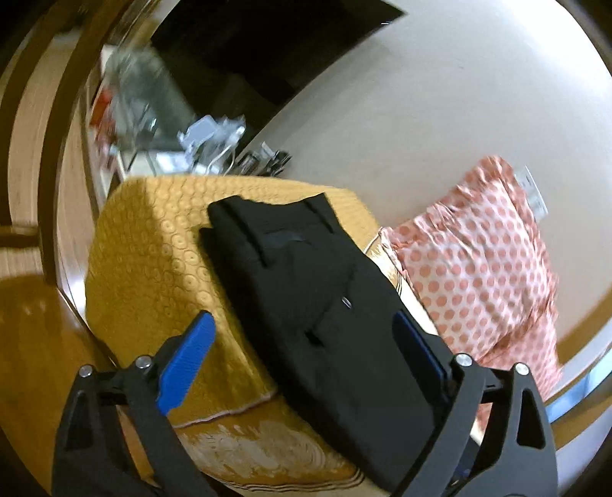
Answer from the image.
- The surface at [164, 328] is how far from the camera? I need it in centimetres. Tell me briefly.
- 12.5 cm or so.
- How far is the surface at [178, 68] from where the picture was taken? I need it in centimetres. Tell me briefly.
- About 63.6 cm.
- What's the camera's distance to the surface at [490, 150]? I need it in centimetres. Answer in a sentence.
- I'd estimate 47.6 cm.
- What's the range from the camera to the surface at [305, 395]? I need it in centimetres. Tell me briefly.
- Around 10.8 cm.
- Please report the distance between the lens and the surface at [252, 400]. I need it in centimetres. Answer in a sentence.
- Its depth is about 11.4 cm.
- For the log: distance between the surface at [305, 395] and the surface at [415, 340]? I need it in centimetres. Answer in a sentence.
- It comes to 6.4 cm.
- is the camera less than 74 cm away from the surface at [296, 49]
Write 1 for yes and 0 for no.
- 1
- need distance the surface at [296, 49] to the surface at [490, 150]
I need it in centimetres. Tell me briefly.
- Approximately 61.9 cm.
